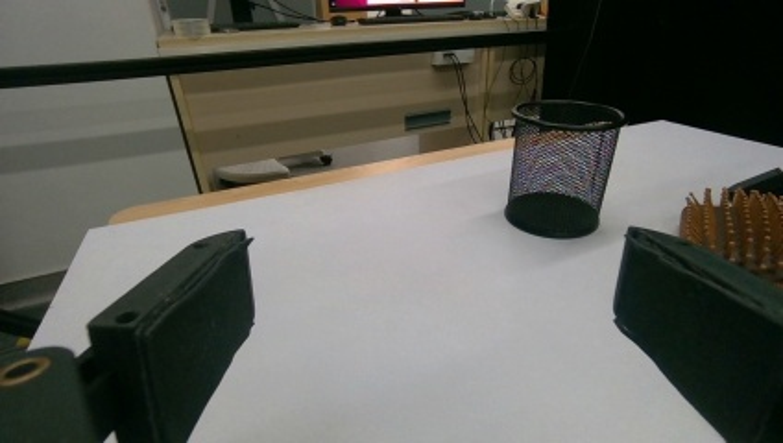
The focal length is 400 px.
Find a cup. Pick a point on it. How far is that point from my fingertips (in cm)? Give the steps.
Where the fingertips would meet: pixel (426, 248), depth ≈ 11.4 cm
Cup: pixel (566, 131), depth ≈ 29.7 cm
Ahead = object depth - fingertip depth = 29.7 - 11.4 = 18.3 cm
Right of the fingertips ≈ 12.0 cm
Down from the fingertips ≈ -7.4 cm
Total distance = √(ahead² + right² + down²) = √(18.3² + 12.0² + (-7.4)²) = 23.1 cm
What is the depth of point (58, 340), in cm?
25.1
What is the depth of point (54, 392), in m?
0.050
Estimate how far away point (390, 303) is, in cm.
27.4
